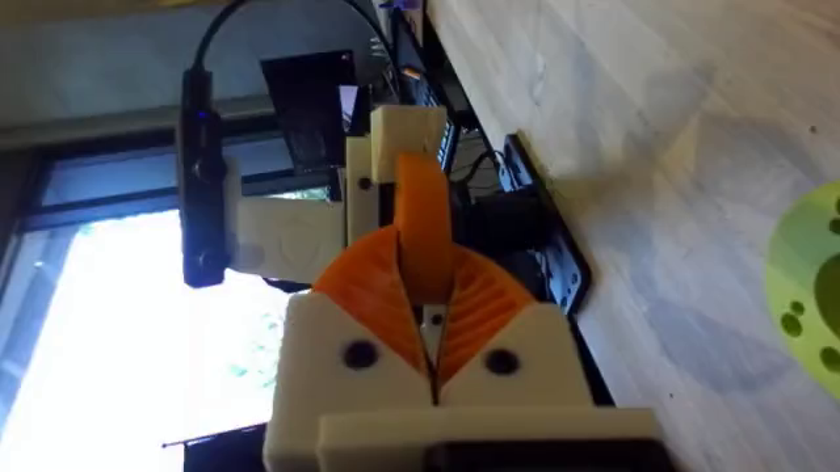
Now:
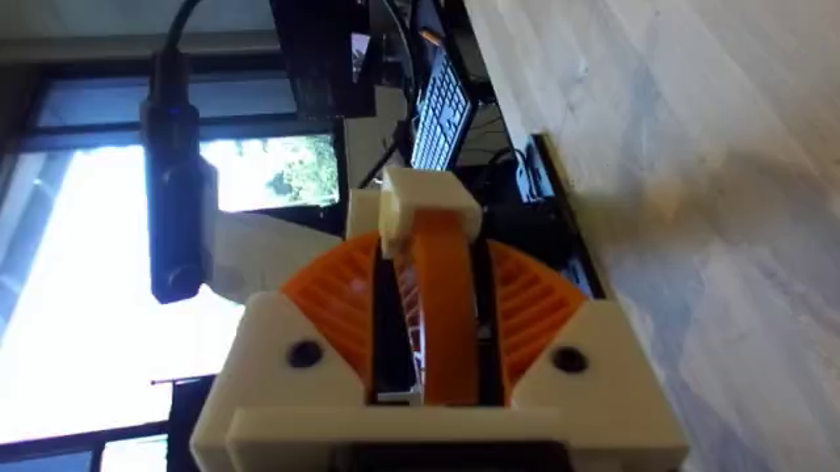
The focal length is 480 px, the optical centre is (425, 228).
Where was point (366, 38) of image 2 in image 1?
[354, 89]
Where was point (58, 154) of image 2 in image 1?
[61, 230]
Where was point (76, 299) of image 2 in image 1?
[83, 372]
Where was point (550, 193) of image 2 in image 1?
[529, 181]
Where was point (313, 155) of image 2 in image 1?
hidden
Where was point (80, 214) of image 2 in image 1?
[85, 286]
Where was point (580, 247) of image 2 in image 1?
[560, 223]
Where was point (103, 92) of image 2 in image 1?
[103, 167]
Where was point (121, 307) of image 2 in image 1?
[128, 376]
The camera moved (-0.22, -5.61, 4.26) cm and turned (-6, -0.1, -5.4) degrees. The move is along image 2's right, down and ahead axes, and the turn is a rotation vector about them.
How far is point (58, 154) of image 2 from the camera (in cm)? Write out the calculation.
Same point in image 1: (61, 230)
Lens distortion: small
With the camera's turn undone = (61, 230) rotated by (6, 0.1, 5.4) degrees = (63, 145)
Disparity in y = 145 - 154 = -9 px, too small to triangulate
Depth by eye ≈ 277.3 cm
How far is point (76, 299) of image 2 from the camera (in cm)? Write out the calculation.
Same point in image 1: (83, 372)
Lens distortion: small
With the camera's turn undone = (83, 372) rotated by (6, 0.1, 5.4) degrees = (82, 287)
Disparity in y = 287 - 299 = -12 px
Pixels from centre = 287 - 228 = 59 px
Depth = (focal length * move down - pixels from centre * move ahead) / disparity = (480 * (-5.61) - 59 * 4.26) / (-12) = (-2692.8 - 251.34) / (-12) = -2944.14 / (-12) = 245.3 cm
